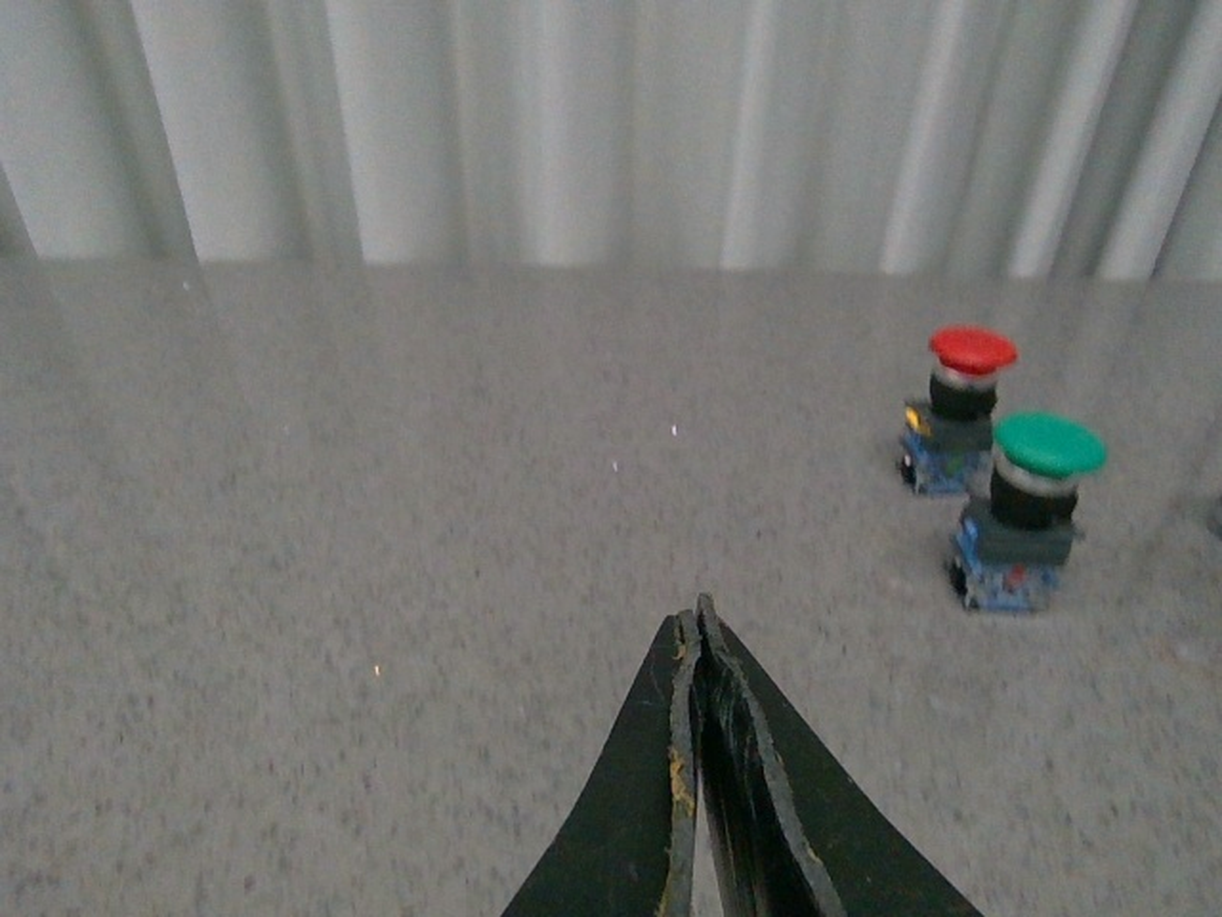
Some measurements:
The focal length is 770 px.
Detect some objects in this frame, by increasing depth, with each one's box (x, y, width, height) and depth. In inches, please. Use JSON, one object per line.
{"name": "small robot with green top", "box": [947, 413, 160, 200], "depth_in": 11.2}
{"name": "small robot with red top", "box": [897, 325, 121, 170], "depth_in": 14.1}

